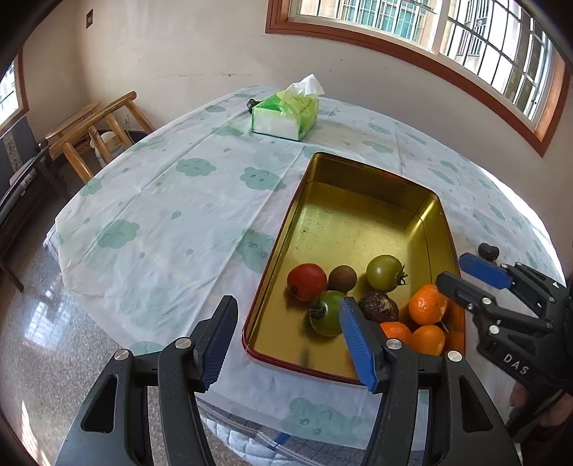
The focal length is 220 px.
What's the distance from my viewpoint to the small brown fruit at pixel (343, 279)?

approximately 18.5 centimetres

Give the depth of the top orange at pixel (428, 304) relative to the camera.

approximately 16.3 centimetres

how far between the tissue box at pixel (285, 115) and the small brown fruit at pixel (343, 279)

approximately 29.1 centimetres

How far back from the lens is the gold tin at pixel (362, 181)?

approximately 26.7 centimetres

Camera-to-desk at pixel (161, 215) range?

approximately 23.0 centimetres

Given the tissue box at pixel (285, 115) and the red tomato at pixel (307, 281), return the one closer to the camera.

the red tomato

